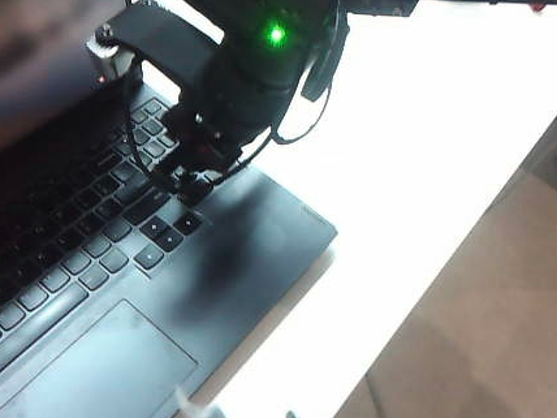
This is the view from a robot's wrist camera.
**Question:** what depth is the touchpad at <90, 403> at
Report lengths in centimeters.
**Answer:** 40 cm

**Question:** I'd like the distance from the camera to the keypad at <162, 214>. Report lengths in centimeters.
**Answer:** 49 cm

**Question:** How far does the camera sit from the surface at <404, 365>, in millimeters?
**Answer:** 1270 mm

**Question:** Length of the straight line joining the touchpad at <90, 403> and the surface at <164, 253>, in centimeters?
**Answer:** 12 cm

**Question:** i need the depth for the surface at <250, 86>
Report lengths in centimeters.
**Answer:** 37 cm

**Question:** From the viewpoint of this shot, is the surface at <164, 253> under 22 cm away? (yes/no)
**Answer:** No

